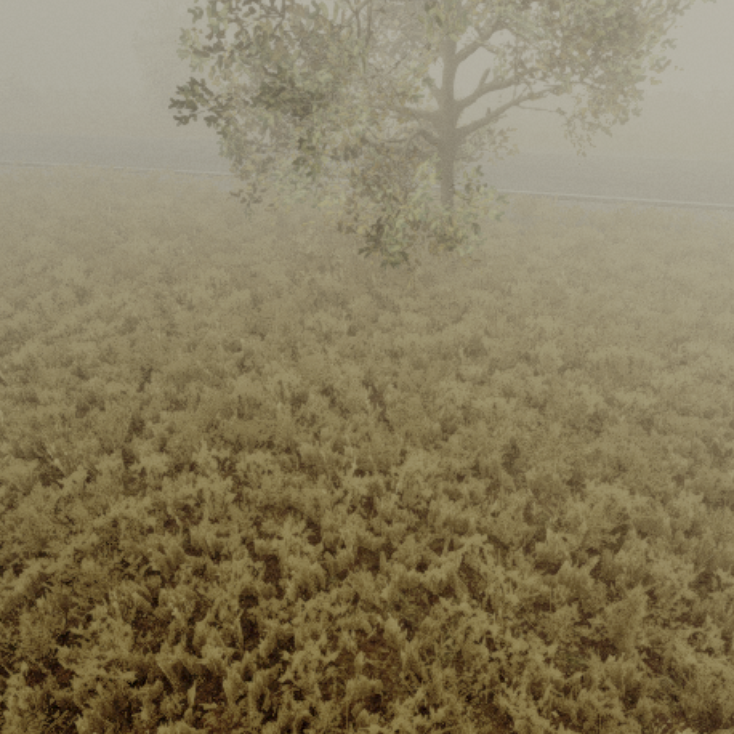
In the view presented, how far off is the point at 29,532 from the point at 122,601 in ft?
4.76

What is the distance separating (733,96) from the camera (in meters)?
31.5

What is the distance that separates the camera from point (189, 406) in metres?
7.49

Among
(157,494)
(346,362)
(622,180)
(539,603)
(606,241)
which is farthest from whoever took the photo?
(622,180)

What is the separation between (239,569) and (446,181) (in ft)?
33.1

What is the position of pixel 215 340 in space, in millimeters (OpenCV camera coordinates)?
(-2835, -490, 9433)

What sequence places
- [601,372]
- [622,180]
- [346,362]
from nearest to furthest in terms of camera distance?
[346,362], [601,372], [622,180]

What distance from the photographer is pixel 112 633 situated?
4548mm

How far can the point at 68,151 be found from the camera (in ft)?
80.2

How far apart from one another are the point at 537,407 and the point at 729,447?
2.43m

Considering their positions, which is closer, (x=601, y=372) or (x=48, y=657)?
(x=48, y=657)

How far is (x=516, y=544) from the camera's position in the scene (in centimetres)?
585

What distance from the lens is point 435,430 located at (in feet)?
23.6

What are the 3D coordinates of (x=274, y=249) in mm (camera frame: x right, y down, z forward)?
(-2423, -3061, 13241)

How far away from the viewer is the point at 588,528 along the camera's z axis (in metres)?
5.72

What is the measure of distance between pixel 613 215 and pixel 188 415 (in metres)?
12.9

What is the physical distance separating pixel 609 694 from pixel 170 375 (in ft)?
23.5

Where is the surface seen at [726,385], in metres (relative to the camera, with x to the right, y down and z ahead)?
(5.59, 0.29, 8.23)

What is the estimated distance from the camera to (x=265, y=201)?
1633 cm

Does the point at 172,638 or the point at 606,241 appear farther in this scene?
the point at 606,241

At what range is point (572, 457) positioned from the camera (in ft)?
21.5

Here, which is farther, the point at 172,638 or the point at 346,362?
the point at 346,362
